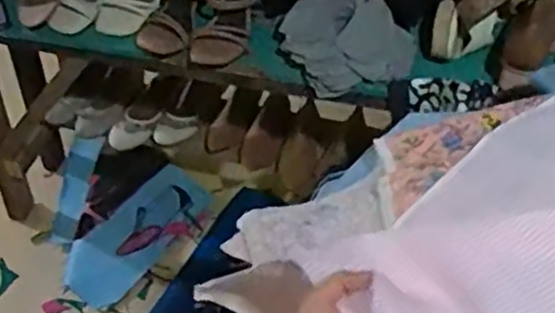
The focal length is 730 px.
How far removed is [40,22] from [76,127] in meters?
0.44

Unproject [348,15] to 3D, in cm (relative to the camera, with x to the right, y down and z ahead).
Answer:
(11.3, -22.3, 115.3)

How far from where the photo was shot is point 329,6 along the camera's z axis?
3.823 feet

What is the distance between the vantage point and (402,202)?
0.75 m

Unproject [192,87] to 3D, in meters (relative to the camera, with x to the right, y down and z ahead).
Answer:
(-0.189, -0.153, 1.600)

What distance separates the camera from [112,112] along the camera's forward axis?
65.38 inches

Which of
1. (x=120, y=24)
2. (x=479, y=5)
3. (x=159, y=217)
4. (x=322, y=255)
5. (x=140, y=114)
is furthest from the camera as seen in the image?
(x=159, y=217)

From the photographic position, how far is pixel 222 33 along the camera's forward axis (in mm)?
1237

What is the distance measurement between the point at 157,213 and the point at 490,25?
0.95 m

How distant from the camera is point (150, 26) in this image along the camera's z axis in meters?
1.23

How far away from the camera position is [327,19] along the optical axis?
1159mm

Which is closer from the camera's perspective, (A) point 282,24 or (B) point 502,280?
(B) point 502,280

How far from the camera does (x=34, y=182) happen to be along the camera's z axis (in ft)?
6.17

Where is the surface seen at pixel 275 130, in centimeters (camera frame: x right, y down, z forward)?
(-0.5, -5.7, 159.6)

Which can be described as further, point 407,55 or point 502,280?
point 407,55

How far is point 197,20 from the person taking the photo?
48.85 inches

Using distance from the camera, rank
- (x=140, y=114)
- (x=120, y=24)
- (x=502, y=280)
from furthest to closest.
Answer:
(x=140, y=114)
(x=120, y=24)
(x=502, y=280)

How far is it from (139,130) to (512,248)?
104.6 cm

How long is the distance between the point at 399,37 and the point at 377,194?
1.478ft

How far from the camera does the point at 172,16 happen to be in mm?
1239

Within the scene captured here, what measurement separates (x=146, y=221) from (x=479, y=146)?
1.17m

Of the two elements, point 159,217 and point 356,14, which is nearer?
point 356,14

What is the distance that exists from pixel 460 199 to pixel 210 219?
1107 mm
